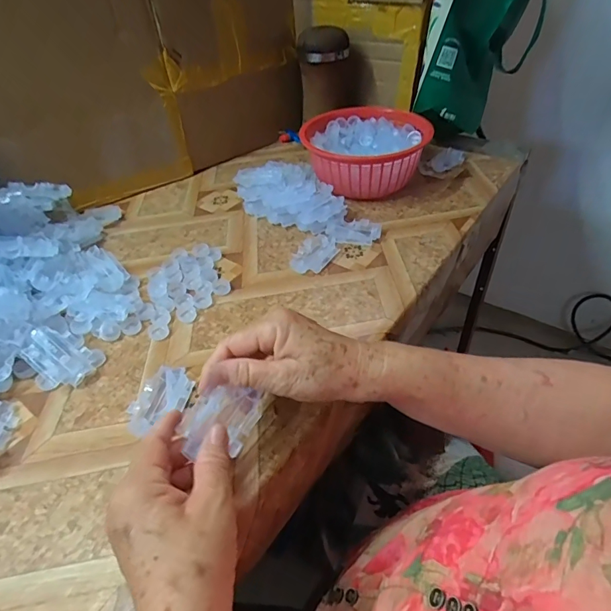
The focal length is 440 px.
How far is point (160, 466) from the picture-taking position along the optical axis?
0.889ft

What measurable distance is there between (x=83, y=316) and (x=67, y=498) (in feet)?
0.639

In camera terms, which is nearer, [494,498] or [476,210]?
[494,498]

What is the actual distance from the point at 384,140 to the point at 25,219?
0.530m

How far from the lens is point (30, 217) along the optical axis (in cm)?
57.4

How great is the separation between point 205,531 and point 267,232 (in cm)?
43.6

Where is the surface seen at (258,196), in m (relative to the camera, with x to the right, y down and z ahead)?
(-0.070, -0.161, 0.648)

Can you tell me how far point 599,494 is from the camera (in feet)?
0.790

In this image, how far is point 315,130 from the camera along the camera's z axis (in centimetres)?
70.4

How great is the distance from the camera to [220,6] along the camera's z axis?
0.665 m

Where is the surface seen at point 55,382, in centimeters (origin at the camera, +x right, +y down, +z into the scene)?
(-23.2, 7.1, 40.7)

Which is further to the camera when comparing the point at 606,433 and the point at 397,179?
the point at 397,179

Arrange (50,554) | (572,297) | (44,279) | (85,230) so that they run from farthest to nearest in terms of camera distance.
(572,297)
(85,230)
(44,279)
(50,554)

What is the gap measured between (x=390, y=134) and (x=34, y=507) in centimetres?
66.3

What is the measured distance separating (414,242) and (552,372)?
28.2 cm

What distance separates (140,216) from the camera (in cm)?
65.5

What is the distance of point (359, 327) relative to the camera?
45.5 centimetres

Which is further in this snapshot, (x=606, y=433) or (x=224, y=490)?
(x=606, y=433)

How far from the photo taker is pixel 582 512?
9.20 inches

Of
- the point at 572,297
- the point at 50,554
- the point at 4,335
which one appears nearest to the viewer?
the point at 50,554

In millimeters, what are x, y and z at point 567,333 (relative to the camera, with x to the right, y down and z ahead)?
(894, 94, 1496)

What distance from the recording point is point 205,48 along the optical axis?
0.712 meters

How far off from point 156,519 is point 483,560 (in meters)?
0.189
